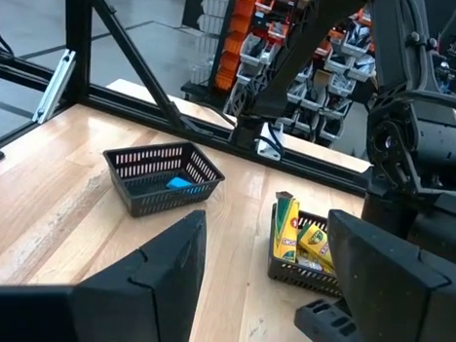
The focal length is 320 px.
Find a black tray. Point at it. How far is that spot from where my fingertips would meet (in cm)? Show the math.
Where the fingertips would meet: pixel (267, 222), depth ≈ 10.9 cm
Black tray: pixel (144, 166), depth ≈ 51.5 cm
Ahead = object depth - fingertip depth = 51.5 - 10.9 = 40.6 cm
Right of the fingertips ≈ -16.0 cm
Down from the fingertips ≈ -2.3 cm
Distance = sqrt(ahead^2 + right^2 + down^2) = sqrt(40.6^2 + (-16.0)^2 + (-2.3)^2) = 43.7 cm
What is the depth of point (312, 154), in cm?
77.0
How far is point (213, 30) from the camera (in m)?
2.907
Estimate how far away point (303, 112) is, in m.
2.545
